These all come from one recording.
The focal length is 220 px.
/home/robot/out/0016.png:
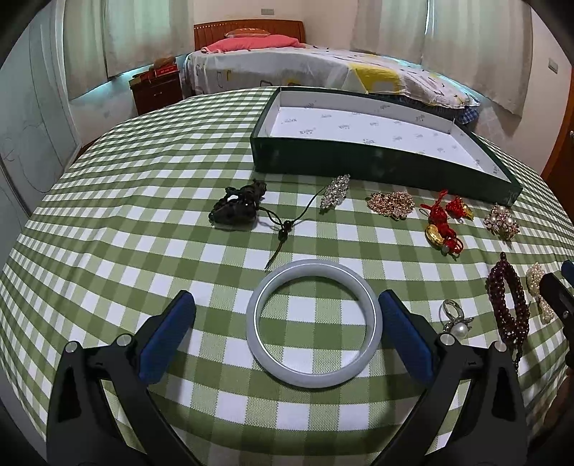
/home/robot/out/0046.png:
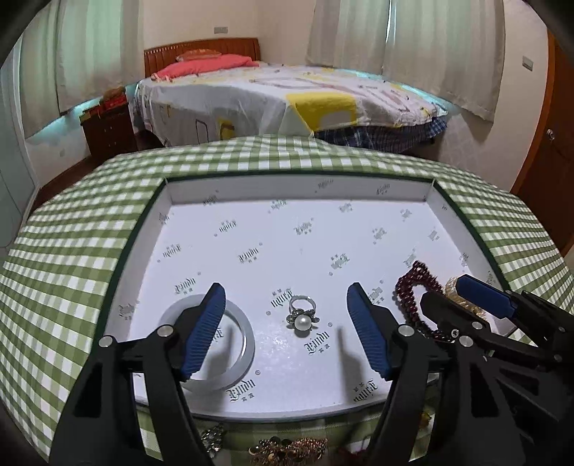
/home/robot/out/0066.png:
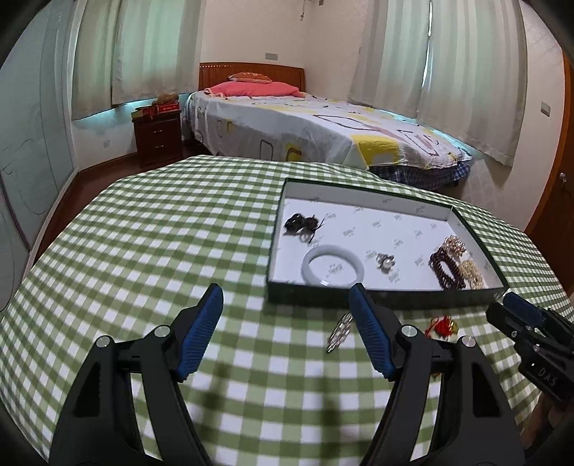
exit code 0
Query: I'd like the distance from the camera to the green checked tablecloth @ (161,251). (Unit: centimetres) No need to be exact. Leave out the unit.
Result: 23
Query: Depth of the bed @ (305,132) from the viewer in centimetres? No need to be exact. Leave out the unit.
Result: 63
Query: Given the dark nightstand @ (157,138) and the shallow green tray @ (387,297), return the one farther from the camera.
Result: dark nightstand
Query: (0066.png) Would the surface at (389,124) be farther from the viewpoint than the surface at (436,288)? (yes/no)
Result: Yes
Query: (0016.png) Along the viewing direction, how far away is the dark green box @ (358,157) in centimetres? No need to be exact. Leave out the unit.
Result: 17
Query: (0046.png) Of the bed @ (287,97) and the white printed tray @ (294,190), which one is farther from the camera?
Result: bed
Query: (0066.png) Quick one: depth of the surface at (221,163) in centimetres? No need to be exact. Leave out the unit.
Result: 44
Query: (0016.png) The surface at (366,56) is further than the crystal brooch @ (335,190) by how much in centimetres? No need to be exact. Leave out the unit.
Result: 108
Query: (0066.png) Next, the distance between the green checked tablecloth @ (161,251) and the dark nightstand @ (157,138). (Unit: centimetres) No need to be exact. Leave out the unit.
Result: 188
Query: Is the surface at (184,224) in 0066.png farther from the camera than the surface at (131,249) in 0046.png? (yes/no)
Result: Yes
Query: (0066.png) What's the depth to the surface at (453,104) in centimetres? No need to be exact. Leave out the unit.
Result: 107
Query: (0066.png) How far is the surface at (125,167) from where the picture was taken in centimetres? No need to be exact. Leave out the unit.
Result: 165
